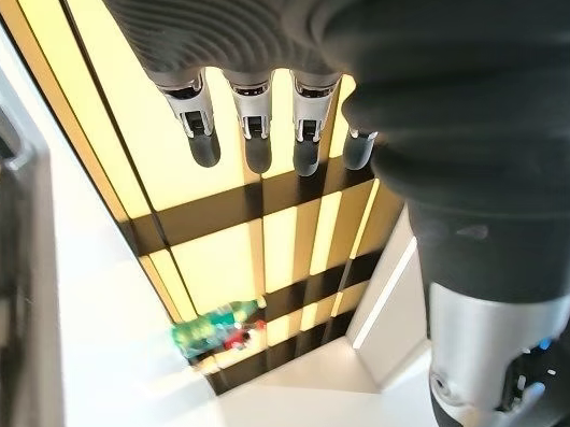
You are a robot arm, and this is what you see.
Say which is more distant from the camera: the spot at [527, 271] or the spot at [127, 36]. The spot at [127, 36].
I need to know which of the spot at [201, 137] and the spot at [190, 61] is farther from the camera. The spot at [201, 137].
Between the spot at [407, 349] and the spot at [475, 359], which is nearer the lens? The spot at [475, 359].
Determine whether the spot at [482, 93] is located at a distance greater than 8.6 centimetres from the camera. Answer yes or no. No.
